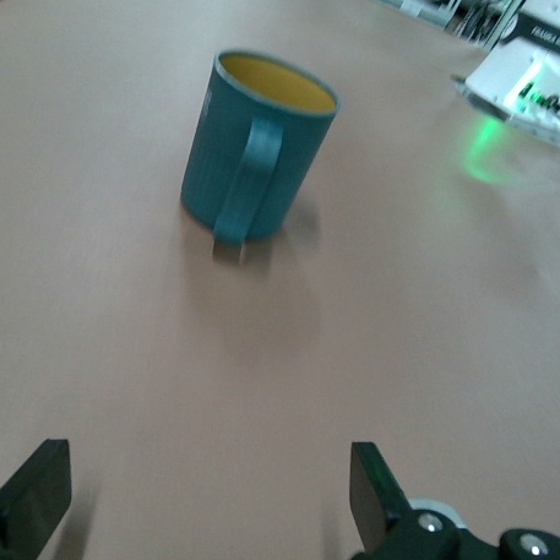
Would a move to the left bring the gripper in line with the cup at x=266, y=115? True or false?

False

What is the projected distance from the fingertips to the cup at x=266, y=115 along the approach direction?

About 10.1 centimetres

